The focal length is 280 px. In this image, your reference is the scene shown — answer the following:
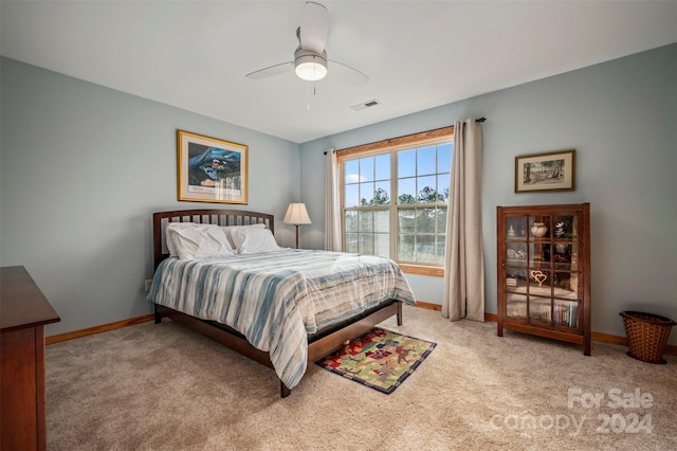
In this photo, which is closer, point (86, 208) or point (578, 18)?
point (578, 18)

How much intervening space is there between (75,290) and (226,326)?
1813 mm

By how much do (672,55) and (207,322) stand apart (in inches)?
183

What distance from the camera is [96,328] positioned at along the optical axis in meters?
2.98

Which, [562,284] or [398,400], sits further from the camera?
[562,284]

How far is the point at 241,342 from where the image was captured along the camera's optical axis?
2195mm

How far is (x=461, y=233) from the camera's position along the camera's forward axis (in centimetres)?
337

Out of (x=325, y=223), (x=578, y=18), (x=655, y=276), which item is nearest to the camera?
(x=578, y=18)

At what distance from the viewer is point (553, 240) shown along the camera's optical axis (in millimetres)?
2617

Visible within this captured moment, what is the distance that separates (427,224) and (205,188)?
310 centimetres

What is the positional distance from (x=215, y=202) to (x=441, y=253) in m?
3.22

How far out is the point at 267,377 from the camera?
213 centimetres

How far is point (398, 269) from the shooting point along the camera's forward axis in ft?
10.3

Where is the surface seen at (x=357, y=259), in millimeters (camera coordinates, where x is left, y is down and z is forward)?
(-191, 354, 2906)

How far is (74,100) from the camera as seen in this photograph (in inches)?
113

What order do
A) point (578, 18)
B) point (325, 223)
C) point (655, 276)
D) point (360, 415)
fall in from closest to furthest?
point (360, 415) < point (578, 18) < point (655, 276) < point (325, 223)

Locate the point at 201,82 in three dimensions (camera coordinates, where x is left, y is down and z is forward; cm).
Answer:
(145, -152, 298)

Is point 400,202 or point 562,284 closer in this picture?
point 562,284

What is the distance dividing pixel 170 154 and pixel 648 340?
512 cm

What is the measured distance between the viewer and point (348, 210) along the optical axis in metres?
4.71

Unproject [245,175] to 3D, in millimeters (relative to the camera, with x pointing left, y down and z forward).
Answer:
(1433, -778, 4363)

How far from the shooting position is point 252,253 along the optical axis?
3639 mm

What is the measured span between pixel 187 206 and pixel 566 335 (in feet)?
14.5
